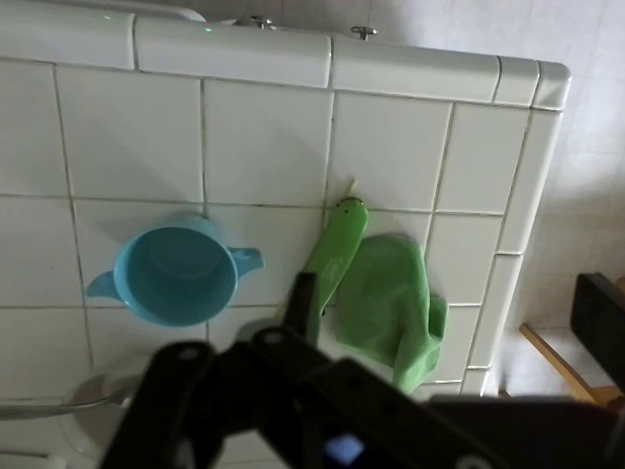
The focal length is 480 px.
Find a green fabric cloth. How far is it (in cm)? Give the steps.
Location: (389, 311)
Edges: (379, 362), (407, 239)
Span in the image = sqrt((407 - 379)^2 + (362 - 239)^2) = 126 px
Physical span: about 13.9 cm
Distance = focal length * physical span / span in the image = 480 * 13.9 / 126 = 53.0 cm
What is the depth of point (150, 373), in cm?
10.1
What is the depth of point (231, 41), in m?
0.391
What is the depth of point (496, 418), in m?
0.091
